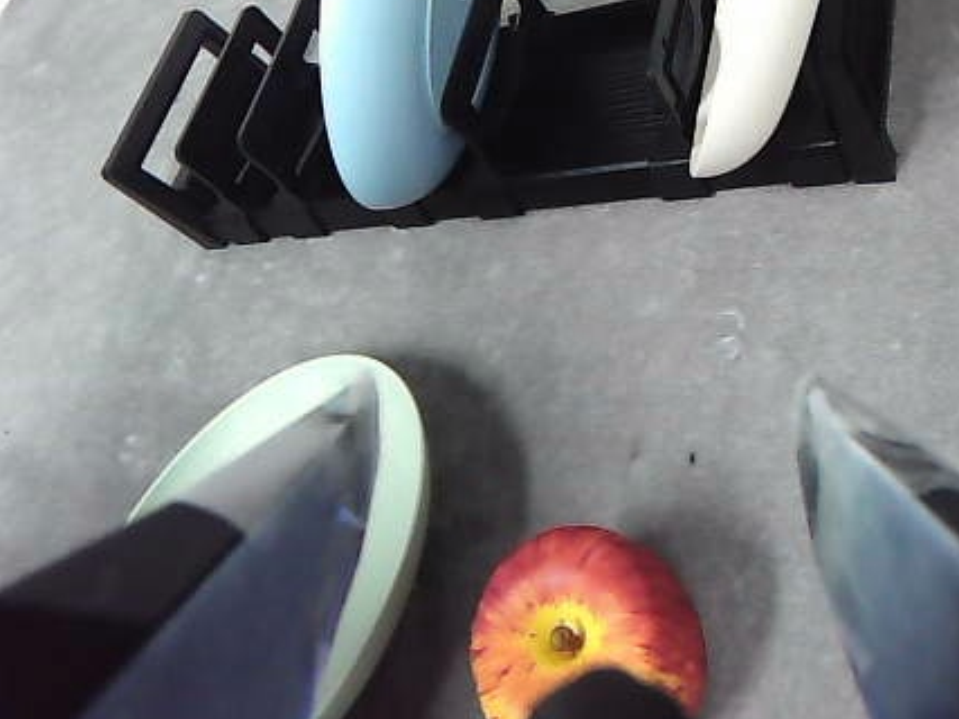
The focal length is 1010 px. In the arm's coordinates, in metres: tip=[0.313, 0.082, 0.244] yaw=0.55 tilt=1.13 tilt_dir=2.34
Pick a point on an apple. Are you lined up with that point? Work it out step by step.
Apple: at (585, 643)
Spot straight below the gripper: below the picture
Error right in the picture ≈ -0.083 m
Error up in the picture ≈ 0.035 m
Picture right, in the arm's axes = (cos(yaw), sin(yaw)) = (cos(0.55), sin(0.55)) = (0.853, 0.523)
Picture up, in the arm's axes = (-sin(yaw), cos(yaw)) = (-0.523, 0.853)
Move = error right × picture right + error up × picture up = -0.083 × (0.853, 0.523) + 0.035 × (-0.523, 0.853) = (-0.089, -0.014) m
Target = tip + move = (0.313, 0.082) + (-0.089, -0.014) = (0.224, 0.068) m
Distance to move = √((-0.089)² + (-0.014)²) = 0.090 m
Lined up (within 0.02 m)? 0.090 ≥ 0.02, so no
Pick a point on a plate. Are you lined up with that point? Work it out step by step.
Plate: at (400, 531)
Spot straight below the gripper: below the picture
Error right in the picture ≈ -0.182 m
Error up in the picture ≈ 0.101 m
Picture right, in the arm's axes = (cos(yaw), sin(yaw)) = (cos(0.55), sin(0.55)) = (0.853, 0.523)
Picture up, in the arm's axes = (-sin(yaw), cos(yaw)) = (-0.523, 0.853)
Move = error right × picture right + error up × picture up = -0.182 × (0.853, 0.523) + 0.101 × (-0.523, 0.853) = (-0.208, -0.009) m
Target = tip + move = (0.313, 0.082) + (-0.208, -0.009) = (0.105, 0.073) m
Distance to move = √((-0.208)² + (-0.009)²) = 0.208 m
Lined up (within 0.02 m)? 0.208 ≥ 0.02, so no
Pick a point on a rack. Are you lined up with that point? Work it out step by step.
Rack: at (596, 115)
Spot straight below the gripper: below the picture
Error right in the picture ≈ -0.091 m
Error up in the picture ≈ 0.292 m
Picture right, in the arm's axes = (cos(yaw), sin(yaw)) = (cos(0.55), sin(0.55)) = (0.853, 0.523)
Picture up, in the arm's axes = (-sin(yaw), cos(yaw)) = (-0.523, 0.853)
Move = error right × picture right + error up × picture up = -0.091 × (0.853, 0.523) + 0.292 × (-0.523, 0.853) = (-0.230, 0.201) m
Target = tip + move = (0.313, 0.082) + (-0.230, 0.201) = (0.083, 0.283) m
Distance to move = √((-0.230)² + 0.201²) = 0.305 m
Lined up (within 0.02 m)? 0.305 ≥ 0.02, so no
